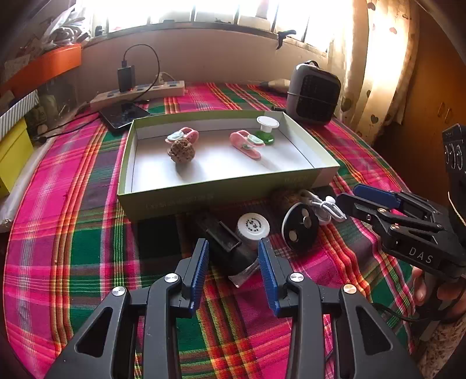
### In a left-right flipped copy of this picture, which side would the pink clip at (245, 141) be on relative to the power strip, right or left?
left

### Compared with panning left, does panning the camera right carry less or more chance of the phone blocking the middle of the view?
less

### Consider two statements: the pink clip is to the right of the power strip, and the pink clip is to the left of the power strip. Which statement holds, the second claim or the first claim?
the first claim

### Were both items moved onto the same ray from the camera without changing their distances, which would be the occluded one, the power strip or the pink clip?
the power strip

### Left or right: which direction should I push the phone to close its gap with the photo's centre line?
right

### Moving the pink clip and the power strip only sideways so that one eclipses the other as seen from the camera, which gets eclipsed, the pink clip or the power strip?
the power strip

